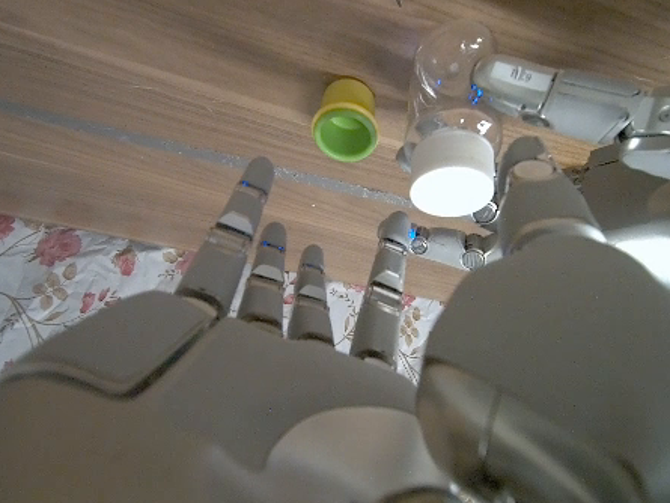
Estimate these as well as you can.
Depth check: is pixel (324, 202) in front of pixel (289, 74) from the camera's point of view? Yes or no? no
Depth check: is pixel (109, 122) in front of pixel (283, 15) from the camera's point of view? Yes or no? no
Depth check: is pixel (35, 113) in front of pixel (240, 76) from the camera's point of view? Yes or no? no
Please estimate how far pixel (240, 76) lies from pixel (324, 202). 165 millimetres
What's the depth to pixel (384, 205)? 400 millimetres
Could you tell me how far apart pixel (283, 15) and pixel (109, 122) really are? 213 millimetres
How far off is pixel (35, 113) from pixel (384, 205)? 359 millimetres
